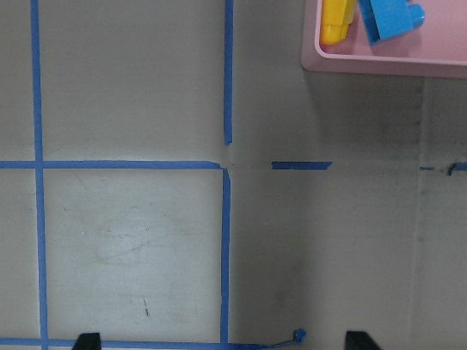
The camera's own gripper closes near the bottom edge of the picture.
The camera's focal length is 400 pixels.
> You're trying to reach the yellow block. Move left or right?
right
